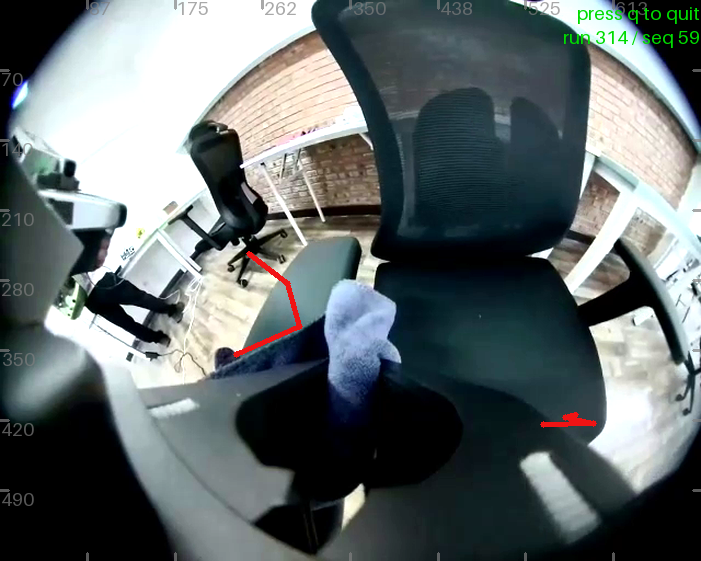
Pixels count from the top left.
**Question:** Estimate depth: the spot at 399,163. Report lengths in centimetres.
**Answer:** 21.9 centimetres

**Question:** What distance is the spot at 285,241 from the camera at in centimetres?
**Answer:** 144.0 centimetres

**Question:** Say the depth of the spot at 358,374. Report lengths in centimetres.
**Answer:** 8.3 centimetres

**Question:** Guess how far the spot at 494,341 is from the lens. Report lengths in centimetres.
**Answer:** 22.0 centimetres

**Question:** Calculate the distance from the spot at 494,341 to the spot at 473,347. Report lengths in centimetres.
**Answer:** 4.1 centimetres

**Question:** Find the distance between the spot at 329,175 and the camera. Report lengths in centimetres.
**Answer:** 120.5 centimetres

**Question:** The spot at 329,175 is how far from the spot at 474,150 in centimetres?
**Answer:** 127.8 centimetres

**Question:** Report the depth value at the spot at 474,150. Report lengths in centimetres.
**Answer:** 18.0 centimetres

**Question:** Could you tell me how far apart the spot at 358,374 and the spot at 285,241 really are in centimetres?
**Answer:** 155.8 centimetres

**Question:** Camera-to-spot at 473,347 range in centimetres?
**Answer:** 22.7 centimetres

